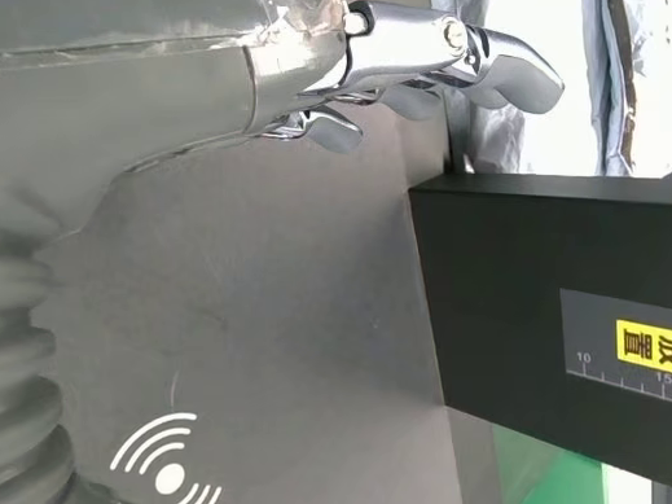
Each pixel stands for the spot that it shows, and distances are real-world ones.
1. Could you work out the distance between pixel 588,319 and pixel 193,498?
Somewhere around 7.8 inches.
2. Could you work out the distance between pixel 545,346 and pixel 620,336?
Somewhere around 1.8 inches.
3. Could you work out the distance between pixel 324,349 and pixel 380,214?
Somewhere around 3.2 inches.
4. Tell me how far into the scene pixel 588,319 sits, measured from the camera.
The camera is 10.2 inches from pixel 588,319.
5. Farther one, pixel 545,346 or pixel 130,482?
Pixel 545,346 is deeper.
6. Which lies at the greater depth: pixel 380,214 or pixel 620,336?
Looks like pixel 380,214.
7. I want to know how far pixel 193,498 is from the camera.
That's 9.9 inches.
